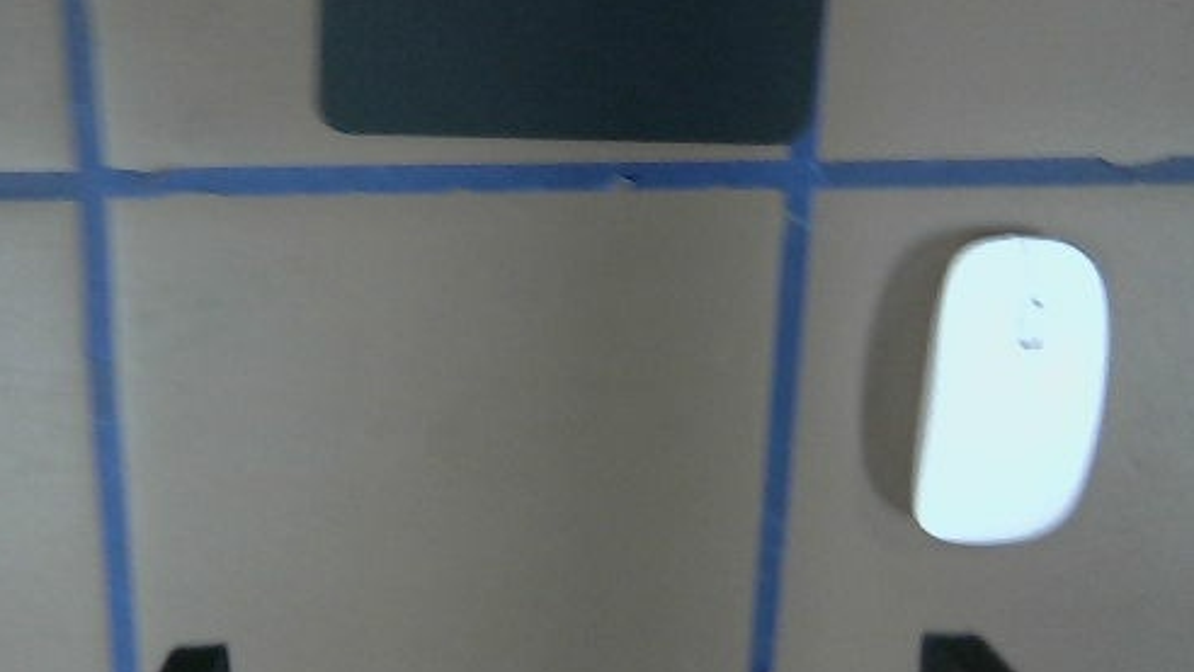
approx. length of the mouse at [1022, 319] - 11 cm.
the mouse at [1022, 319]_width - 6 cm.
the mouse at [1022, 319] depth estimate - 37 cm.
